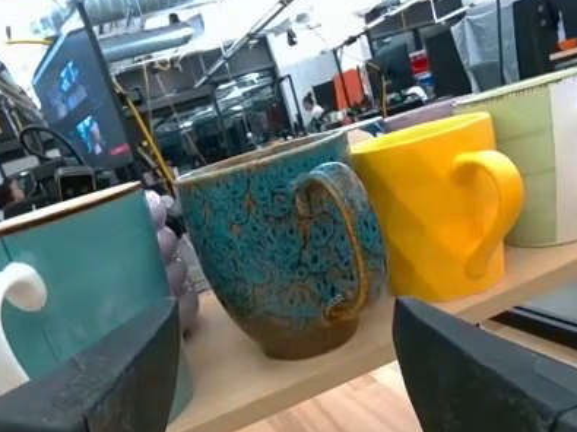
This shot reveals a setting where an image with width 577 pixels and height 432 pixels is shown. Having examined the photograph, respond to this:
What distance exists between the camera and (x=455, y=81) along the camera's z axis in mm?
4772

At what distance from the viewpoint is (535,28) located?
421.1cm

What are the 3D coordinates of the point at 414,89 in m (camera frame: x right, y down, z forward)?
(1.167, -1.184, 4.601)

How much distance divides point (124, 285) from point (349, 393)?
33.2cm

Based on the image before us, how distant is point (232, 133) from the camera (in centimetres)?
529.6

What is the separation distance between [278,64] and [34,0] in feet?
8.086

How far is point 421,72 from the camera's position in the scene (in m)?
4.873

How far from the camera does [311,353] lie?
25.9 centimetres

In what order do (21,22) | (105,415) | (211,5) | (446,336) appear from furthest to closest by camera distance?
(211,5) → (21,22) → (446,336) → (105,415)

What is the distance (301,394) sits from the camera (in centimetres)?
24.1

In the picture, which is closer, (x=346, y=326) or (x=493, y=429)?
(x=493, y=429)

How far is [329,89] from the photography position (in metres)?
5.210

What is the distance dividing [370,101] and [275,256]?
473.7 cm

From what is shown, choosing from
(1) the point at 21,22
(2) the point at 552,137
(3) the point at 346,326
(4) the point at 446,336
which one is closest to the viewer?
(4) the point at 446,336

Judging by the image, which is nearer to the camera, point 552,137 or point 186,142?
point 552,137

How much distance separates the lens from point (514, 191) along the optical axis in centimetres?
24.2

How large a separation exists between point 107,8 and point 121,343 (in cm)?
493.2

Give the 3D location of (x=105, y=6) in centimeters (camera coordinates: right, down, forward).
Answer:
(-169.1, -193.7, 428.2)

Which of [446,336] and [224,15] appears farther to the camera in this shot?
[224,15]

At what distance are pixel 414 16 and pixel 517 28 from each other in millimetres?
1340

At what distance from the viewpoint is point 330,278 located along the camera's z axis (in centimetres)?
23.7

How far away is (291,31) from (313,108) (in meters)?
0.851

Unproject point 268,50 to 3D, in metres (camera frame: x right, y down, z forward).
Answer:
(-0.237, -1.812, 5.237)
